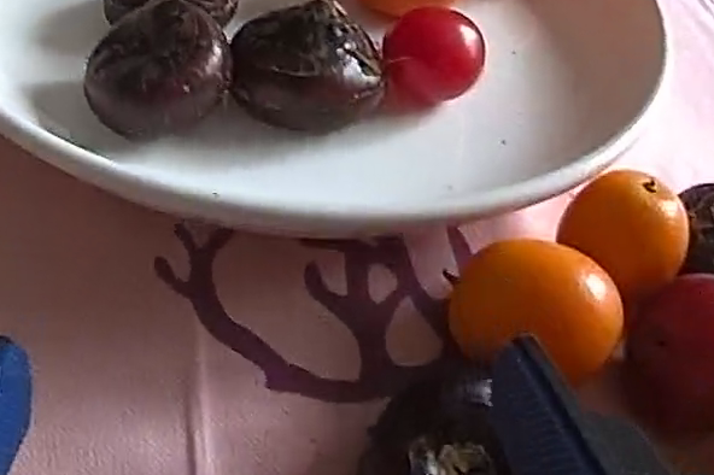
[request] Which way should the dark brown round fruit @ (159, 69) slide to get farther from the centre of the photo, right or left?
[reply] Left.
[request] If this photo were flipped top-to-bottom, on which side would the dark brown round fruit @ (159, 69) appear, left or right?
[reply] Left.
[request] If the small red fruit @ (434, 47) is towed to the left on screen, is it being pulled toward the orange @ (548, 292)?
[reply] No.
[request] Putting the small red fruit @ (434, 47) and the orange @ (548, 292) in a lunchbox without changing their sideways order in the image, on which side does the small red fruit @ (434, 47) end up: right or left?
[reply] Left.
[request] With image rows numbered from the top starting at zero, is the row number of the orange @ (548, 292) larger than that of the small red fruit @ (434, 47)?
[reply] Yes.
